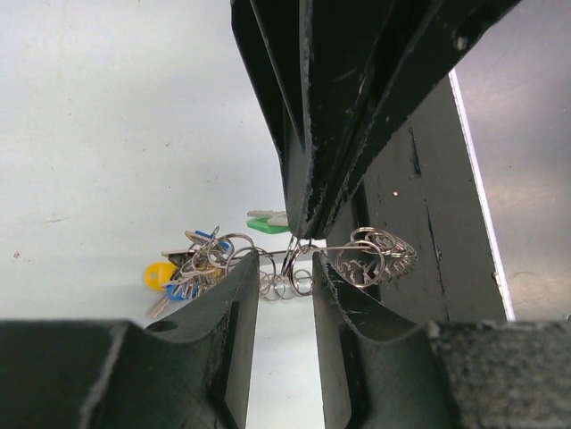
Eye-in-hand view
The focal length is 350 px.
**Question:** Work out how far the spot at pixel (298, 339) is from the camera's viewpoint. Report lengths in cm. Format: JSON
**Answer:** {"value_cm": 28.8}

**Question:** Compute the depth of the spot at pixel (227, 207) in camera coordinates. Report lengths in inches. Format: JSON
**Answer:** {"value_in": 12.1}

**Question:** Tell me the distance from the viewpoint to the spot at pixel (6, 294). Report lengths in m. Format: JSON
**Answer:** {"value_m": 0.263}

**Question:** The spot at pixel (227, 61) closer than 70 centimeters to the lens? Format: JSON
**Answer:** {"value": true}

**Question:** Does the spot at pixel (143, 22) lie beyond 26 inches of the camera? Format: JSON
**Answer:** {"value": false}

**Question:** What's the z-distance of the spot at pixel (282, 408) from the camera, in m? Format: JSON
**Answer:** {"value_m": 0.272}

